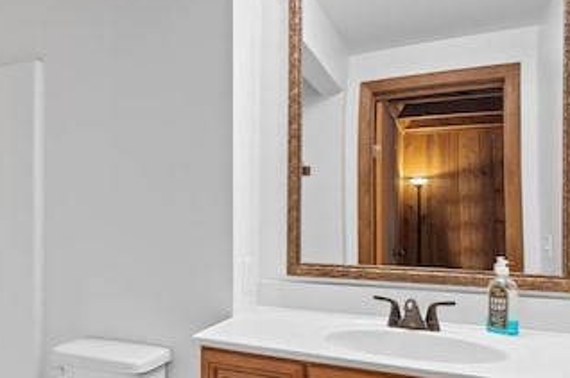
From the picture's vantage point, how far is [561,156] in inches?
66.7

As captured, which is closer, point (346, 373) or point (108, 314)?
point (346, 373)

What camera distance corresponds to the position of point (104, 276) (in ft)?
6.30

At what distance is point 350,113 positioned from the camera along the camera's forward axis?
191 cm

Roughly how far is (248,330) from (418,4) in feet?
4.00

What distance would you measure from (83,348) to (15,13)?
1503 millimetres

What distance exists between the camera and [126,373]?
165 cm

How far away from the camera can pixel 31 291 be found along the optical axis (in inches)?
78.2

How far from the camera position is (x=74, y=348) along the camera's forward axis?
1766mm

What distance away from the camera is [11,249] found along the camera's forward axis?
203 cm

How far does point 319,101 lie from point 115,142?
0.80m

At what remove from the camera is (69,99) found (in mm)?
2007

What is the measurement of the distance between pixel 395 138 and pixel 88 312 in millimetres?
1339

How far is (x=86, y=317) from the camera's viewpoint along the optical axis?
1.93 meters

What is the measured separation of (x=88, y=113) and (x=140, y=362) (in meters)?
1.01

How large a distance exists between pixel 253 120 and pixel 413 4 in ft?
2.15

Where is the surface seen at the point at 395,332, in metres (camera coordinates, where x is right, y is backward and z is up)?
(0.32, -1.62, -0.44)

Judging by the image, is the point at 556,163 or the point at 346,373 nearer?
the point at 346,373

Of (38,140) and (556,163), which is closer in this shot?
(556,163)

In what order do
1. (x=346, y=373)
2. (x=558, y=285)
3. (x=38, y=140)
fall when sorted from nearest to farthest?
(x=346, y=373) < (x=558, y=285) < (x=38, y=140)

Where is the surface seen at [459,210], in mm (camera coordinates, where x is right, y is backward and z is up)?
(540, -1777, -76)

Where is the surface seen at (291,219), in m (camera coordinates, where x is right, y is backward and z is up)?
(0.01, -1.93, -0.12)

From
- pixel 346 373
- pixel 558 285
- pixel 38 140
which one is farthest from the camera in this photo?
pixel 38 140
